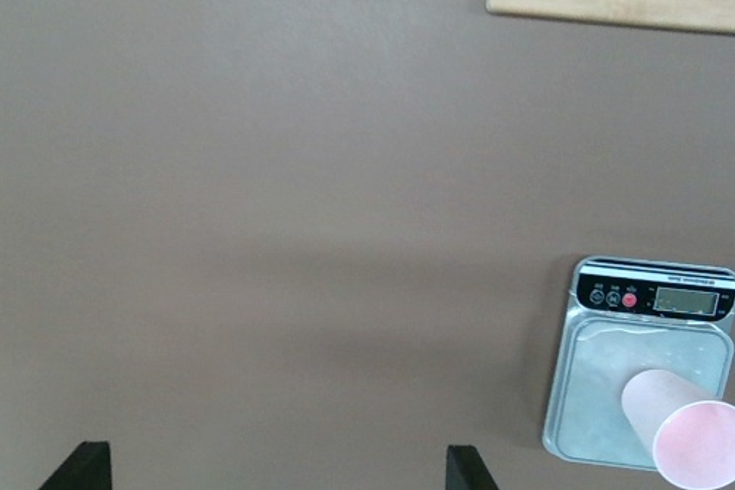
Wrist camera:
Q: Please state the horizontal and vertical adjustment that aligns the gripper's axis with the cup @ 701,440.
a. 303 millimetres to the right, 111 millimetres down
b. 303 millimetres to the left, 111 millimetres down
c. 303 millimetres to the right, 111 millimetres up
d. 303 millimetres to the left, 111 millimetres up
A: a. 303 millimetres to the right, 111 millimetres down
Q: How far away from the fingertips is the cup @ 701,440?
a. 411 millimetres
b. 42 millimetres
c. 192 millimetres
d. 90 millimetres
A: a. 411 millimetres
